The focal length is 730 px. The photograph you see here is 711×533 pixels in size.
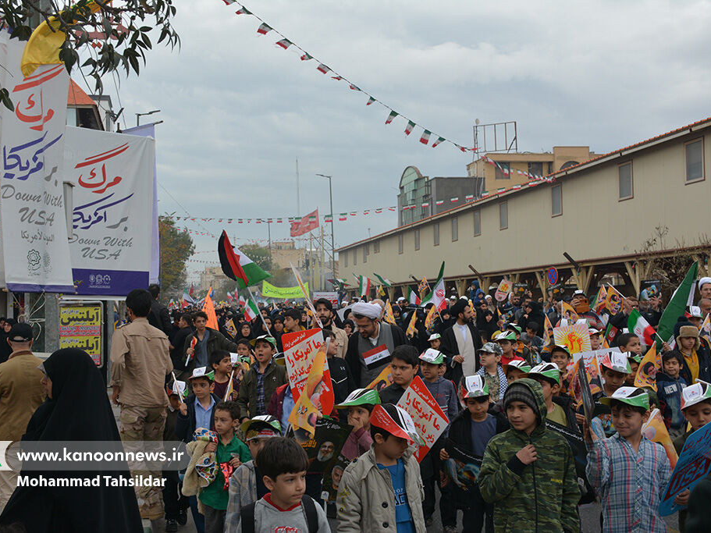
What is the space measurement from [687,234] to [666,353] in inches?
592

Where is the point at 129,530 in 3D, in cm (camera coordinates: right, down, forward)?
(-96, 113, 308)

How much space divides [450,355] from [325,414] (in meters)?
4.35

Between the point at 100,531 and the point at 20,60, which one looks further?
the point at 20,60

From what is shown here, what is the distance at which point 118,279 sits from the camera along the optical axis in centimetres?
912

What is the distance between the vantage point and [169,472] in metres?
6.93

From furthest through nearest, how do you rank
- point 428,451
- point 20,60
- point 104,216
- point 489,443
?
point 104,216 > point 20,60 > point 428,451 > point 489,443

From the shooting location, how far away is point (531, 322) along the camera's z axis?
1402 centimetres

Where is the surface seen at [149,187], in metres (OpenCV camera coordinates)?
(-2.83, -1.08, 9.92)

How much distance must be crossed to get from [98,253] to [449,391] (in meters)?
4.89

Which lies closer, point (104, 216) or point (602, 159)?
point (104, 216)

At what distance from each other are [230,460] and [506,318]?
14.2 meters

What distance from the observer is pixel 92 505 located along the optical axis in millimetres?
2907

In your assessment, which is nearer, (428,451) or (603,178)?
(428,451)

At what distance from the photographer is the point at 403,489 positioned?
178 inches

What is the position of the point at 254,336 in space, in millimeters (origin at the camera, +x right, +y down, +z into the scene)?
(-2212, 1543, 15892)

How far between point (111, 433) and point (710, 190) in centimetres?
2102

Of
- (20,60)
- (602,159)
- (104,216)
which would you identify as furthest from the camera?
(602,159)

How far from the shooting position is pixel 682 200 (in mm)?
22067

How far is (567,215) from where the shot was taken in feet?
93.4

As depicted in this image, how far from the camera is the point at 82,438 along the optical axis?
3.09 meters

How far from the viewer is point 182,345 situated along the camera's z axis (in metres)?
11.5

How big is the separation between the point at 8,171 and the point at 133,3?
192 centimetres
